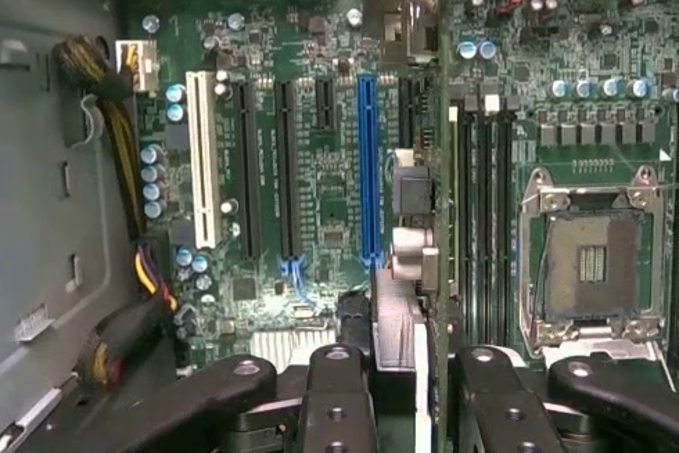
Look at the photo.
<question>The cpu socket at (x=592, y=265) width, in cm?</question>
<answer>around 7.7 centimetres</answer>
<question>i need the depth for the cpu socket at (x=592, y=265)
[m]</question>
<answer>around 0.287 metres</answer>
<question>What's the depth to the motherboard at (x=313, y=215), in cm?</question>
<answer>around 28.1 centimetres</answer>
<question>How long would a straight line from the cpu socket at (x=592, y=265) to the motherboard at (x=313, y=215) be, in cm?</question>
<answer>around 14.9 centimetres</answer>
